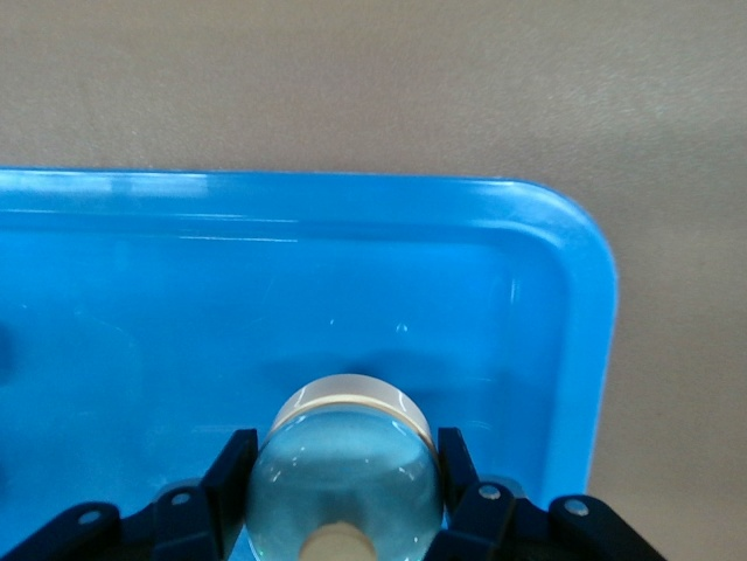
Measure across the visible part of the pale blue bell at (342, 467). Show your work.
True size ~ 5.4 cm
Opposite edges: (253, 467), (438, 467)
Size in the image = 438 - 253 = 185 px
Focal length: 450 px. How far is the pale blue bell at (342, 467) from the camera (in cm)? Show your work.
Distance = focal length * true size / size in the image = 450 * 5.4 / 185 = 13.1 cm
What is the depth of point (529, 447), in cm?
16.1
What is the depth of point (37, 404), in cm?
18.7
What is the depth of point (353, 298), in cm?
16.8
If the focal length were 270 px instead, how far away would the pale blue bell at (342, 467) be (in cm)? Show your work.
Distance = focal length * true size / size in the image = 270 * 5.4 / 185 = 7.9 cm
